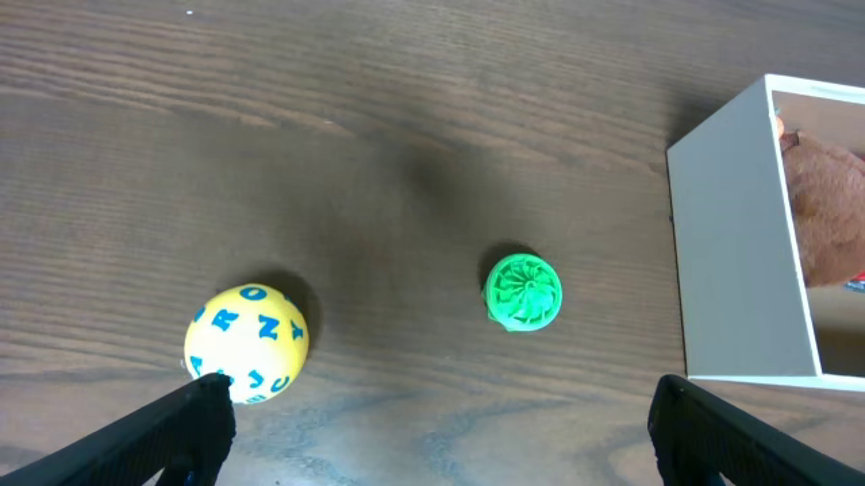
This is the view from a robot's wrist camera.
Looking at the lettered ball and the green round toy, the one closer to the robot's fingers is the lettered ball.
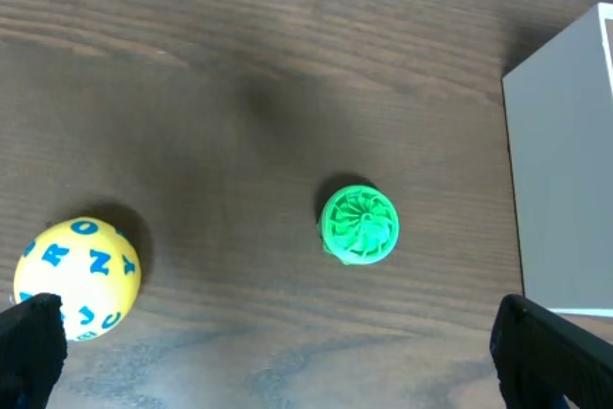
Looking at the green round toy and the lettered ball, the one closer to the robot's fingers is the lettered ball.
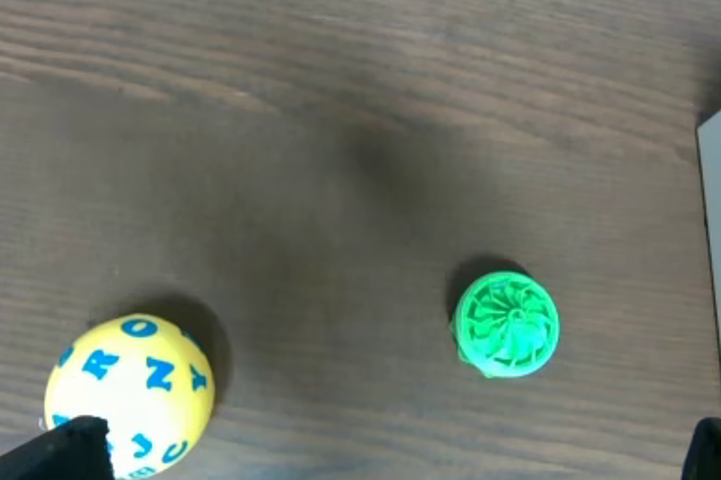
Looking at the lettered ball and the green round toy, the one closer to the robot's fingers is the lettered ball.
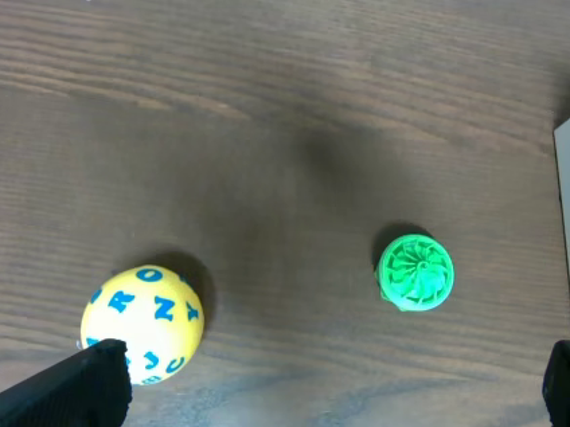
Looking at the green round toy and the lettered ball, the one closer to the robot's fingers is the lettered ball.
